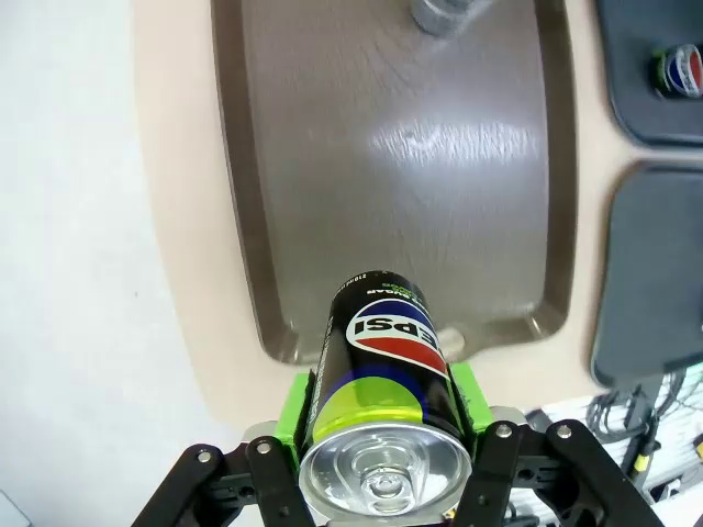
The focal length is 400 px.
can pixel: x=385, y=342
the spot at pixel x=545, y=82 to the spot at pixel x=321, y=204 dist (centimetres): 23.0
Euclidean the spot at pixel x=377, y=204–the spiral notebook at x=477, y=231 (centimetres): no spiral notebook in this image
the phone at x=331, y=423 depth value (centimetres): not in view
